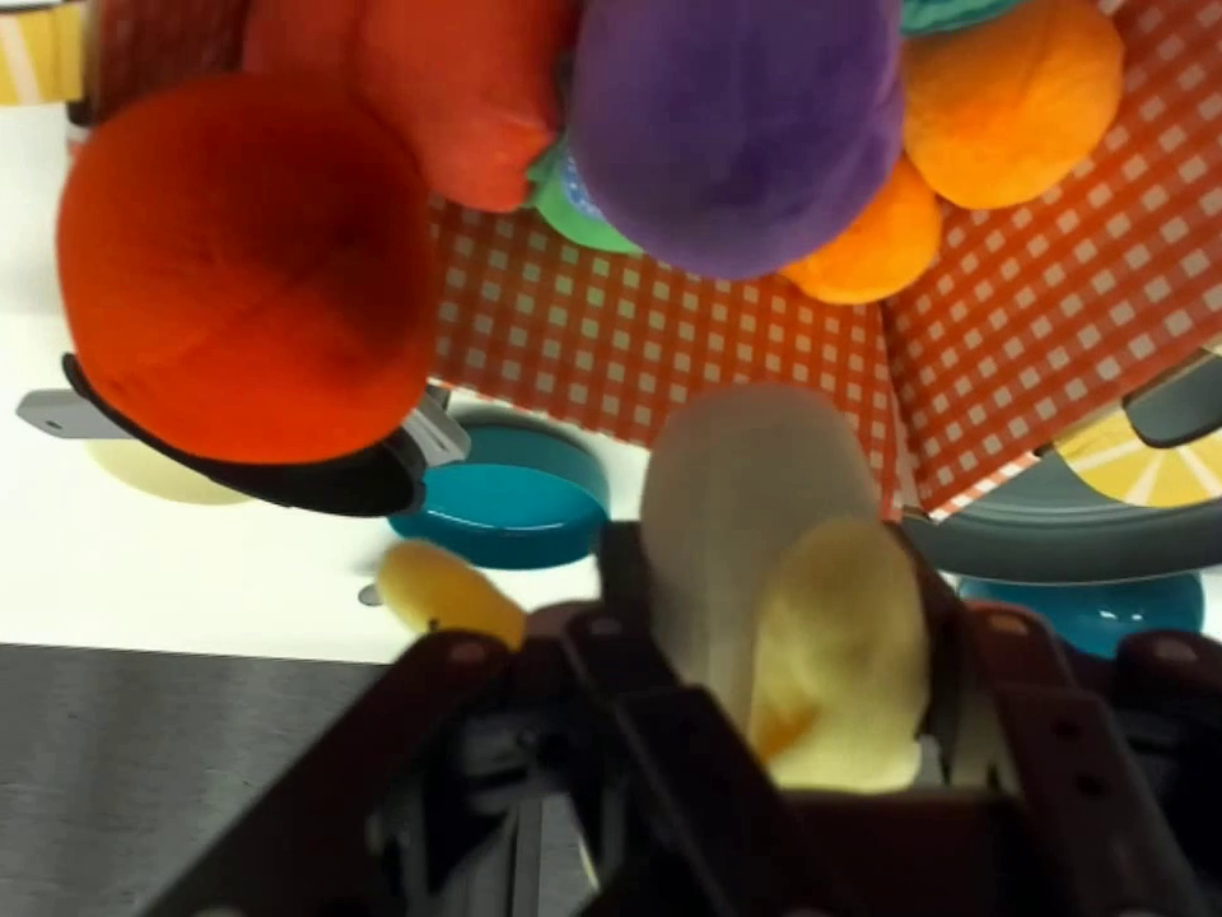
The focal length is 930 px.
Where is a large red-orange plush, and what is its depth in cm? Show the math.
Location: (250, 266)
Edge pixels: (246, 73), (246, 462)
Span in pixels = 462 - 73 = 389 px
Physical span ≈ 8.0 cm
Distance = focal length · physical span / span in pixels = 930 · 8.0 / 389 = 19.1 cm
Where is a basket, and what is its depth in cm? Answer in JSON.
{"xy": [1192, 275], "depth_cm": 23.8}
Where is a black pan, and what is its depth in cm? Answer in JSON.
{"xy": [334, 483], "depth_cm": 35.5}
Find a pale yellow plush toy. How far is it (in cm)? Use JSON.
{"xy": [848, 662], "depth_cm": 13.0}
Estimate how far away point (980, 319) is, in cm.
29.4
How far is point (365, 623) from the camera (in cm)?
69.7
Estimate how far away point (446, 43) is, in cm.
19.5
